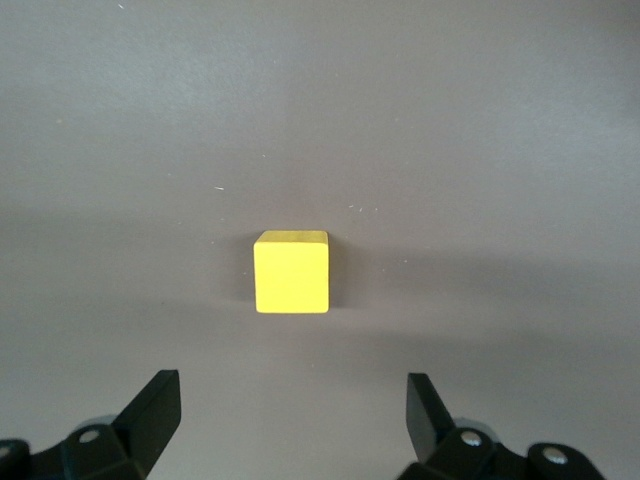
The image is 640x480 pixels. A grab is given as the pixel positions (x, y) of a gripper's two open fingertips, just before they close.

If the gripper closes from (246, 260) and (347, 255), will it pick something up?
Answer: Yes

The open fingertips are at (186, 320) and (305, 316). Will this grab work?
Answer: No

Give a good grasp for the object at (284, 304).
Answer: [[248, 266], [344, 266]]

